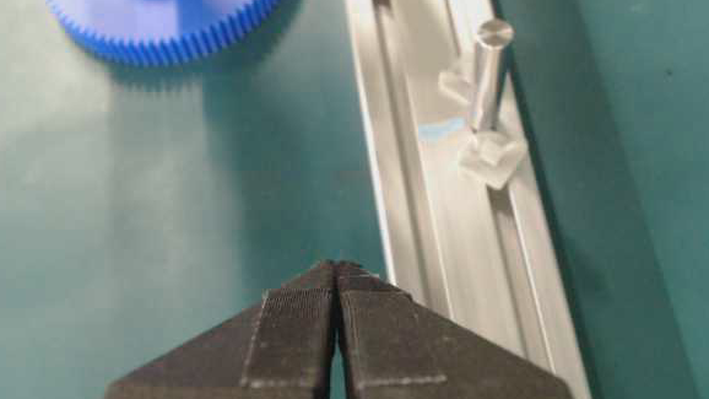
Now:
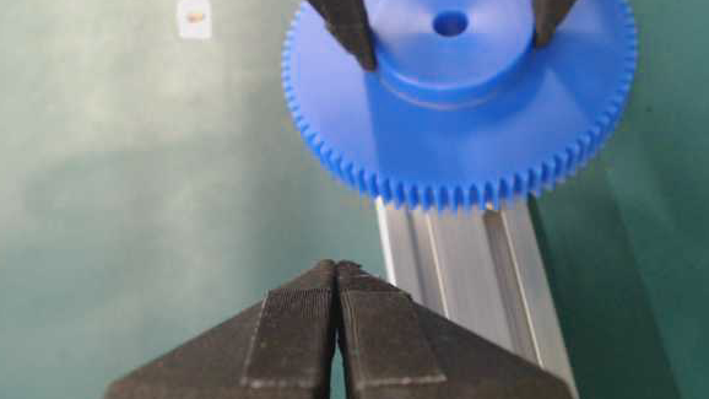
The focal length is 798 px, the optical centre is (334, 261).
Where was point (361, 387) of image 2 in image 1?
on the gripper
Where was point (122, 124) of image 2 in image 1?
[94, 88]
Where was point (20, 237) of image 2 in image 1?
out of view
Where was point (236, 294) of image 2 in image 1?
[222, 278]
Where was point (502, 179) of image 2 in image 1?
moved
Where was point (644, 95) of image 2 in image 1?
[663, 54]
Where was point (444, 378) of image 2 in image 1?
on the gripper
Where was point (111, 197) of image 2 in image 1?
[84, 170]
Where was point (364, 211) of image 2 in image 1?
[360, 186]
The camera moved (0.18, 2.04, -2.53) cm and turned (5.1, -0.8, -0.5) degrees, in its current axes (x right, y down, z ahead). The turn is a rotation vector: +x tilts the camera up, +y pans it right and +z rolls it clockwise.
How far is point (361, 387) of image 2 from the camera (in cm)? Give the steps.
Match in image 1: it moves with the camera, so can't triangulate
Depth by eye ≈ 9.4 cm
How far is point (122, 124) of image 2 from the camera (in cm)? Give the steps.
Match in image 1: (94, 88)
Lens distortion: small
Without the rotation = (94, 88) rotated by (-5.1, 0.8, 0.5) degrees = (111, 160)
Disparity in y = 160 − 124 = 36 px
Pixels from centre = 160 − 261 = -101 px
Depth = (focal length × move down − pixels from centre × move ahead) / disparity = (798 × 2.04 − (-101) × (-2.53)) / 36 = (1627.92 − 255.53) / 36 = 1372.39 / 36 = 38.1 cm
